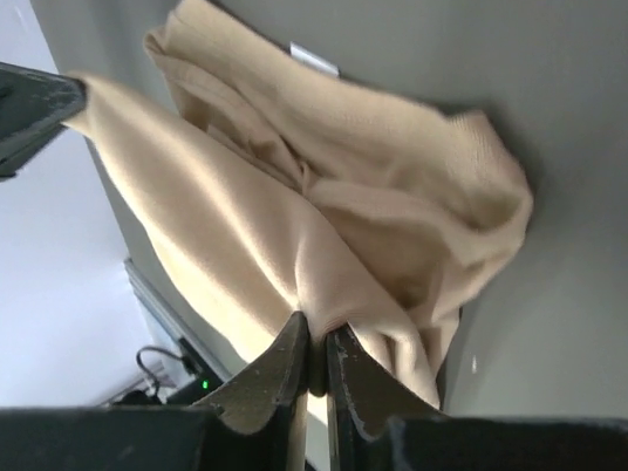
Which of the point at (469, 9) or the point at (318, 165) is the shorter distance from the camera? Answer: The point at (469, 9)
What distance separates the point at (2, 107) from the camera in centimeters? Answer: 23.9 centimetres
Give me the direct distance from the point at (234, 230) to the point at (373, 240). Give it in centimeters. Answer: 5.6 centimetres
